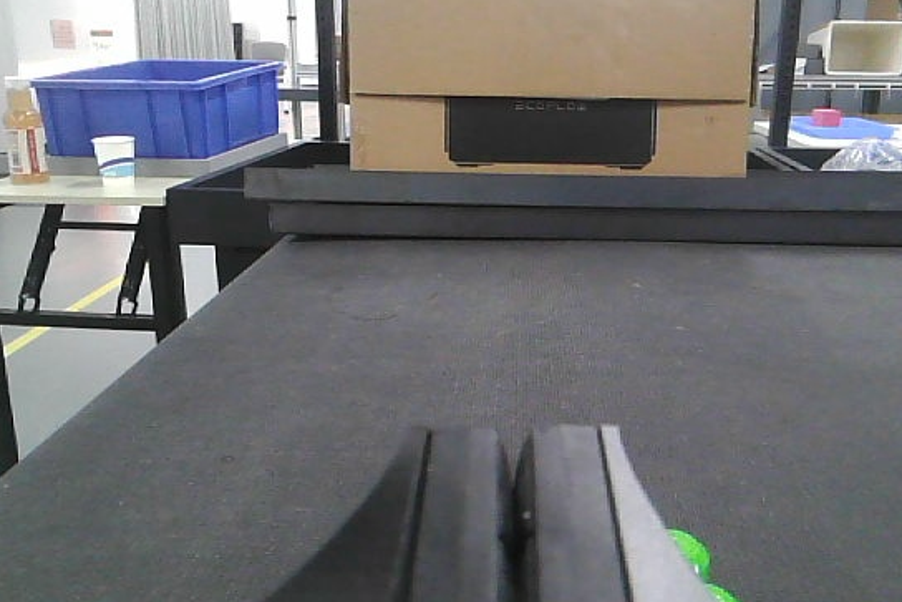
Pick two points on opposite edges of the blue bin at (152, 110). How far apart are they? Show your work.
Actual size ≈ 46.9 cm
Edges: (40, 110), (277, 110)
Size in the image = 277 − 40 = 237 px
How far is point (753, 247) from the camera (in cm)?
92.1
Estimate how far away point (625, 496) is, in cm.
9.4
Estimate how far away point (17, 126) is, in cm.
140.8
